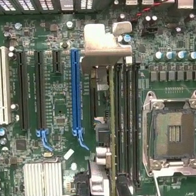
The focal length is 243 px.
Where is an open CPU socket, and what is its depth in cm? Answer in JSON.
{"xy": [174, 133], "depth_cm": 28.7}
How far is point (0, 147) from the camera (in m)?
0.284
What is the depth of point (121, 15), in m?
0.265
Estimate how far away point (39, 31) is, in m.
0.275
